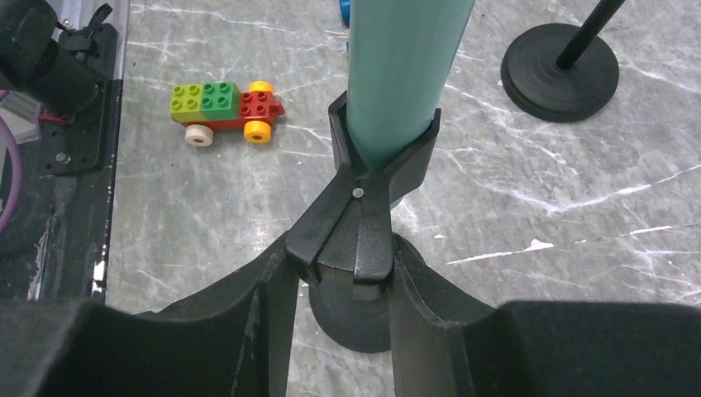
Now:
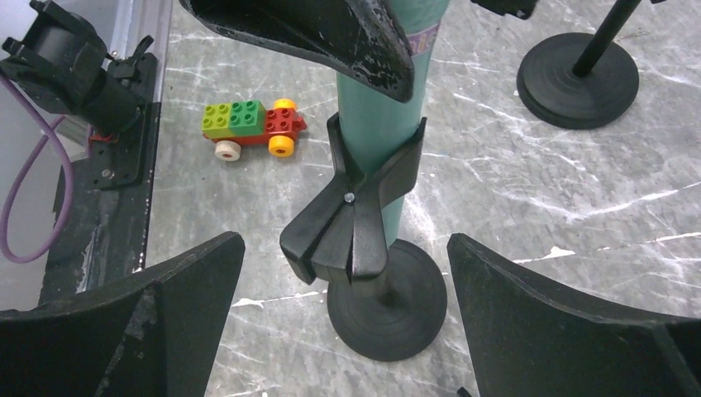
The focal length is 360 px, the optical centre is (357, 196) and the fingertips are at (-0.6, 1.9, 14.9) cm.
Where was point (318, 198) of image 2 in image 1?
[324, 195]
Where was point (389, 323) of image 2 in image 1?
[374, 315]
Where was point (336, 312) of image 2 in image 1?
[319, 305]
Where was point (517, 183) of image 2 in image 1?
[499, 175]
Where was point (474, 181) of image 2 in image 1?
[457, 172]
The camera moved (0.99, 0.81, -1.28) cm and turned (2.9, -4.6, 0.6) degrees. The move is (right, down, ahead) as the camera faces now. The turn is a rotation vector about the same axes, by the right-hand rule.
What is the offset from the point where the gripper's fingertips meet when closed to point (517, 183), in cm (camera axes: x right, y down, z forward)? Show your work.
Same point in image 1: (499, 175)
Lens distortion: small
With the camera's turn undone = (499, 175) rotated by (-2.9, 4.6, -0.6) degrees = (533, 191)
Disparity in x = 533 - 517 = 16 px
Pixels from centre = 533 - 357 = 176 px
Depth = (focal length * move right - pixels from centre * move ahead) / disparity = (360 * 0.99 - 176 * (-1.28)) / 16 = (356.4 - (-225.28)) / 16 = 581.68 / 16 = 36.4 cm
Right of the camera ~ 16.3 cm
Down from the camera ~ -1.4 cm
Offset = (right, down, depth) - fingertips = (16.3, -1.4, 36.4) - (-0.6, 1.9, 14.9) = (16.9, -3.3, 21.5) cm
Would the fingertips close on that exact spot? no
